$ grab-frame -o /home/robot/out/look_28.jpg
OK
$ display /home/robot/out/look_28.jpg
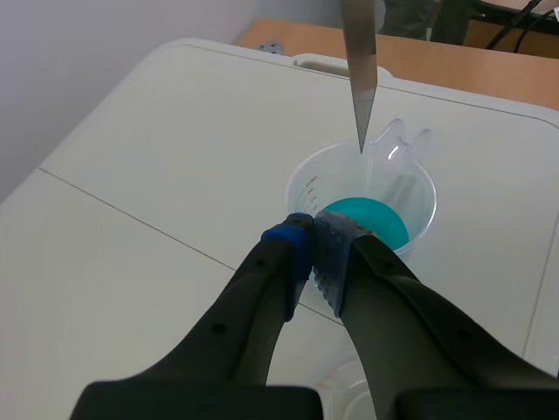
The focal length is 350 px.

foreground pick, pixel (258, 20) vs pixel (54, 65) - Pixel (54, 65)
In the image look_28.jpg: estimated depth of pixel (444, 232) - 28.6 centimeters
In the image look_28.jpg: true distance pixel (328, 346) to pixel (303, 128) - 22.5 centimeters
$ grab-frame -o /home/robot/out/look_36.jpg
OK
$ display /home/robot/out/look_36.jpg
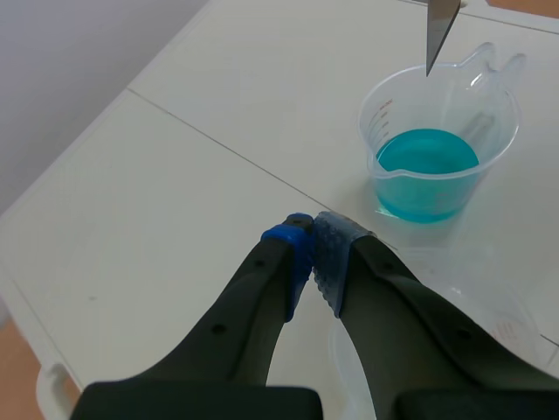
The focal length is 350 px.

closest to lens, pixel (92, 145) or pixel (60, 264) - Pixel (60, 264)
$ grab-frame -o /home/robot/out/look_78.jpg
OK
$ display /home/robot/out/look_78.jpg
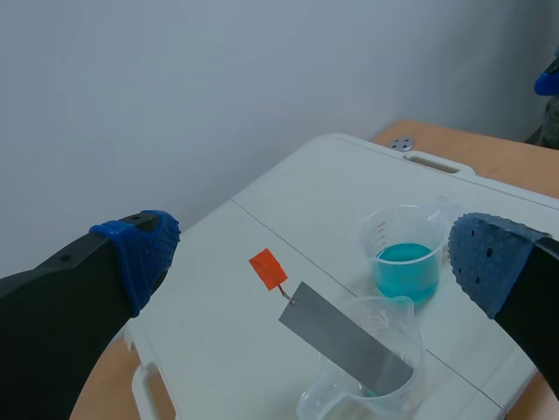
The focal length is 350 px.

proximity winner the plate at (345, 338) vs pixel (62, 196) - The plate at (345, 338)
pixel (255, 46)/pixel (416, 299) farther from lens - Pixel (255, 46)
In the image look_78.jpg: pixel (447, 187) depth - 52.2 centimeters
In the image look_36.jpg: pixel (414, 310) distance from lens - 6.2 centimeters
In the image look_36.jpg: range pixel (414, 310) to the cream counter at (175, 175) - 34.6 centimeters
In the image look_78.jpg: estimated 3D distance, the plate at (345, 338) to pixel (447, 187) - 31.7 centimeters
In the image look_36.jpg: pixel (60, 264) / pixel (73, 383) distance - 12.5 centimeters
